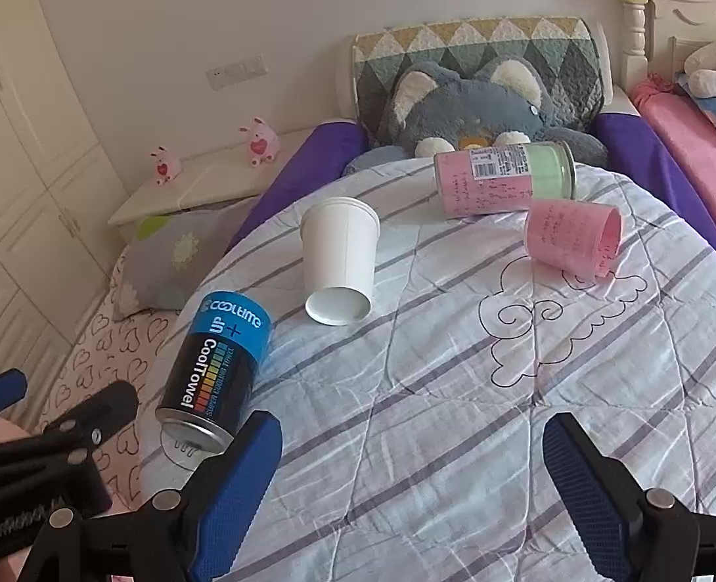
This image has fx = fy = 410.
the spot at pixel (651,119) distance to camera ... 76.6 centimetres
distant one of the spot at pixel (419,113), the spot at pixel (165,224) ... the spot at pixel (165,224)
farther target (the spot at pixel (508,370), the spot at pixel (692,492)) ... the spot at pixel (508,370)
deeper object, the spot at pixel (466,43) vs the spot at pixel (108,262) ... the spot at pixel (108,262)
